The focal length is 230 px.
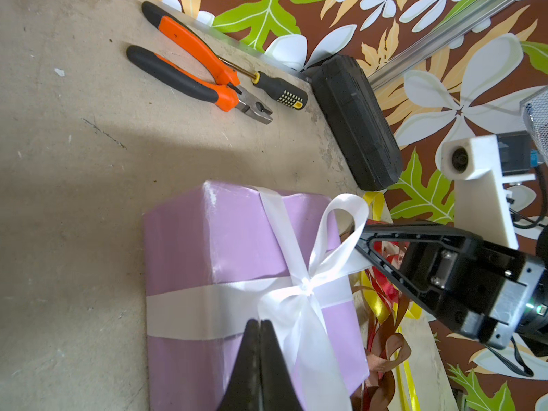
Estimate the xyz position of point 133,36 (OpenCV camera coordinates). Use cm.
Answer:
(-12.7, -14.2, 19.8)

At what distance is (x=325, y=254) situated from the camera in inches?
6.22

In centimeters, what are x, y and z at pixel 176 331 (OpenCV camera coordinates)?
(-5.2, 6.2, 12.0)

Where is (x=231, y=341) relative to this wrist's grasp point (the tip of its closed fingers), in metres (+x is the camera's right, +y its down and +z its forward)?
(-0.014, 0.008, 0.009)

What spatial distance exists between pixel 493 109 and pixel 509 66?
0.238 ft

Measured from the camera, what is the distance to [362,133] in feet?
1.40

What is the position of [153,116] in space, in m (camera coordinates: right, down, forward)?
(-0.104, -0.071, 0.191)

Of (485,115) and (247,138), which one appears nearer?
(247,138)

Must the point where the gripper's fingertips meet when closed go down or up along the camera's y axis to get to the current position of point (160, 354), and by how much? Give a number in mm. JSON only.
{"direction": "down", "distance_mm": 31}

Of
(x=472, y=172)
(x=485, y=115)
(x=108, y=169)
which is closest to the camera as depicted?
(x=108, y=169)

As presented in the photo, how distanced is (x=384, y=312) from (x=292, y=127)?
294mm

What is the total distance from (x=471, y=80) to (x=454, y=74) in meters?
0.04

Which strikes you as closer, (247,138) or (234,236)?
(234,236)

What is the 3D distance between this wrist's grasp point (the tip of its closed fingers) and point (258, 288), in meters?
0.03

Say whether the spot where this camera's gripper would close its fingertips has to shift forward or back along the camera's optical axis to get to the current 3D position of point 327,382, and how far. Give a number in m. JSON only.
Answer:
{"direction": "forward", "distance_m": 0.034}

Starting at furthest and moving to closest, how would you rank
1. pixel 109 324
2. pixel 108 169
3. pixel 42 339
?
pixel 108 169 > pixel 109 324 > pixel 42 339

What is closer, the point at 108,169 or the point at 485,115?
the point at 108,169

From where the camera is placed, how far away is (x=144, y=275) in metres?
0.15

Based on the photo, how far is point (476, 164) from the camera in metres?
0.18

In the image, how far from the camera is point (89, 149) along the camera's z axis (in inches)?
5.88

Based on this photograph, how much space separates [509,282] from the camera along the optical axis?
161 mm

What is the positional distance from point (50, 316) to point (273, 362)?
127 millimetres

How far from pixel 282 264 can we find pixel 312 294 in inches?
1.04

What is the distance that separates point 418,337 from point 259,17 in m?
0.60

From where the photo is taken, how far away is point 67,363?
0.12 m

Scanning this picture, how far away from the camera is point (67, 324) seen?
4.70 inches

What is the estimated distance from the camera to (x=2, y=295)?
0.347ft
